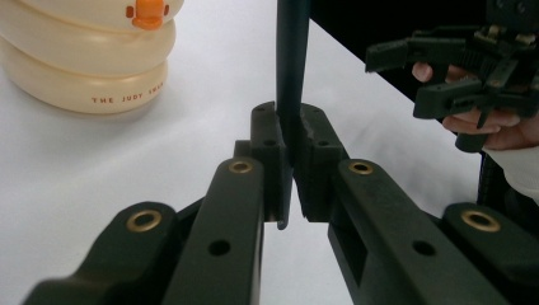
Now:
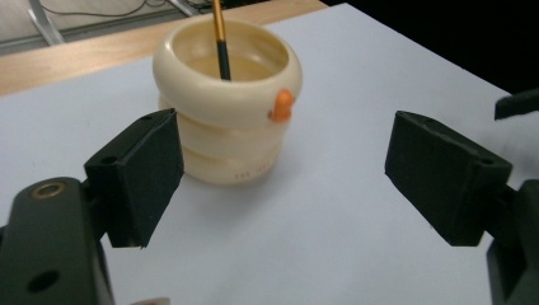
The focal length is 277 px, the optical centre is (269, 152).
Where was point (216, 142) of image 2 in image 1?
[59, 42]
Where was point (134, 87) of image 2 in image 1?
out of view
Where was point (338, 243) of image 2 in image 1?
hidden
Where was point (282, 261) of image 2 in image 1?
[142, 201]
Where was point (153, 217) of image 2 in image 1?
on the gripper
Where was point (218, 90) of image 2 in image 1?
out of view
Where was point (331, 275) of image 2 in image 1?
hidden
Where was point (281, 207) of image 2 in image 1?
[153, 148]
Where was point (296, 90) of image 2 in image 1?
[172, 1]
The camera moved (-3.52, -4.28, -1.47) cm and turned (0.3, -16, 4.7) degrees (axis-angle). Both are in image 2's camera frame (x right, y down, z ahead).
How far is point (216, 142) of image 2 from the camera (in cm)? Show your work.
Same point in image 1: (59, 42)
Lens distortion: small
Without the rotation = (59, 42) rotated by (-0.3, 16, -4.7) degrees = (155, 72)
Shift in y = 72 - 142 = -70 px
Pixels from centre = 72 - 152 = -80 px
Depth = (focal length * move down - pixels from centre * move ahead) / shift = (277 * (-4.28) - (-80) * (-1.47)) / (-70) = (-1185.56 - 117.6) / (-70) = -1303.16 / (-70) = 18.6 cm
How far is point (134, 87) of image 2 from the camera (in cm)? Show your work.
Same point in image 1: out of view, so can't triangulate
Depth ~ 28.6 cm
